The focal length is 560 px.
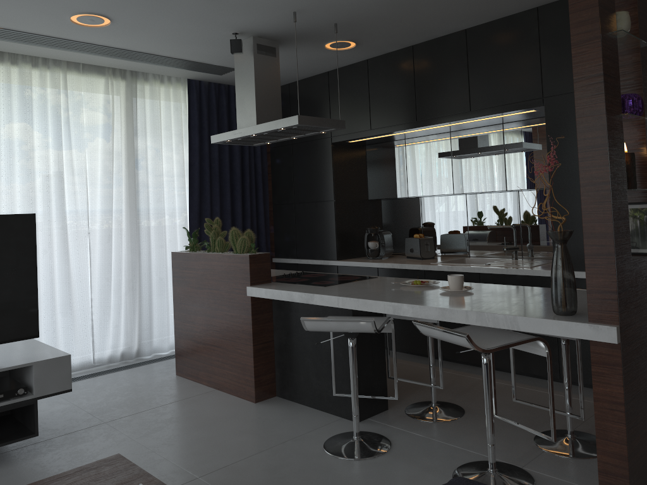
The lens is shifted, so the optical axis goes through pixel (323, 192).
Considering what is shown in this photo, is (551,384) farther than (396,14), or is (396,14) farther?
(396,14)

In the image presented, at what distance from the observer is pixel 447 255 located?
5132 millimetres

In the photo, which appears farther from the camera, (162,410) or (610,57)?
(162,410)

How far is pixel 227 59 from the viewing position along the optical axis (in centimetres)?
472

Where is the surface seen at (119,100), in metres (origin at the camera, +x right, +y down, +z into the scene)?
(-1.80, -0.82, 4.92)

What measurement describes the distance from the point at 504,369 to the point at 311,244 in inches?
85.0

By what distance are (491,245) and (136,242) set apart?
10.2 feet

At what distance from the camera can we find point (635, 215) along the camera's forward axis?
7.81 feet

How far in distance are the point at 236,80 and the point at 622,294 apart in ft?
10.2

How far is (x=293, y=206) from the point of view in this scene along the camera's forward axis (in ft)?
18.6

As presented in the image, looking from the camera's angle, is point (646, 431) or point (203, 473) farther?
point (203, 473)

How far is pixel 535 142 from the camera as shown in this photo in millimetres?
4312

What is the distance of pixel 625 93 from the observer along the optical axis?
242 cm

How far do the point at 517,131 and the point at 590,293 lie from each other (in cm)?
254

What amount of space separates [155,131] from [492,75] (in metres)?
2.99

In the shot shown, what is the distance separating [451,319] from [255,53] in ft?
8.33

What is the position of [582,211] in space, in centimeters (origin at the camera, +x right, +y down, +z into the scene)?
(98, 7, 211)

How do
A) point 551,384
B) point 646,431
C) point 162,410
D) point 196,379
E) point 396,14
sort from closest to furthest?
point 646,431 → point 551,384 → point 162,410 → point 396,14 → point 196,379

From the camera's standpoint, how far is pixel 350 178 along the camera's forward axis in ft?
17.7

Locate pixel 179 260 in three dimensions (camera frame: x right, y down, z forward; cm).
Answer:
(-112, 52, 432)

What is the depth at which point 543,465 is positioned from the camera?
102 inches

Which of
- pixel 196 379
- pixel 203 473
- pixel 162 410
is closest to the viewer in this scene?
pixel 203 473

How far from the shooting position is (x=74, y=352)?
4.54 meters
